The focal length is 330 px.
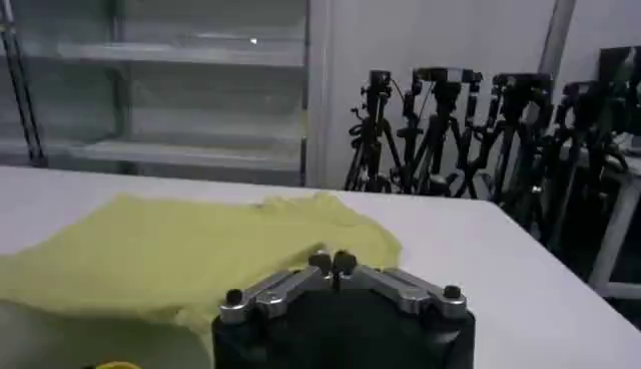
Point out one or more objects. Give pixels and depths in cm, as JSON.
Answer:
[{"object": "T-shirt", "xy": [180, 251], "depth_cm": 46.1}]

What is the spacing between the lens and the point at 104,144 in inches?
52.15

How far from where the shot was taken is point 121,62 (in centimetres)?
147.4

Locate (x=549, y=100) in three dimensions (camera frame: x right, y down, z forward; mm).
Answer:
(754, -302, 1101)

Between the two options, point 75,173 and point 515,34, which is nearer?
point 75,173

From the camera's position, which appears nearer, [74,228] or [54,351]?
[54,351]

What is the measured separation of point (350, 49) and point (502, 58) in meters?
0.733

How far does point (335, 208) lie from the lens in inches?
24.99

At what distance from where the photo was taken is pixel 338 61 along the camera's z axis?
159.6 centimetres

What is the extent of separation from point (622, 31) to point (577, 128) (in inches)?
27.02

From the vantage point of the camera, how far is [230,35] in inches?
57.75

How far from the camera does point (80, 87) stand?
4.316ft

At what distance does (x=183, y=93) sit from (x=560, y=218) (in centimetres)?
163.9

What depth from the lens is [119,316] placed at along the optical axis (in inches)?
13.22

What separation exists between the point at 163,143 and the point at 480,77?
4.263ft

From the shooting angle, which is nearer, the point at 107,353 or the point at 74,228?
the point at 107,353

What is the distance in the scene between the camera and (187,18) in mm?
1451

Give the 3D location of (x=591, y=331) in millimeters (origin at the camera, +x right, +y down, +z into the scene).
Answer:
(284, 149, 349)
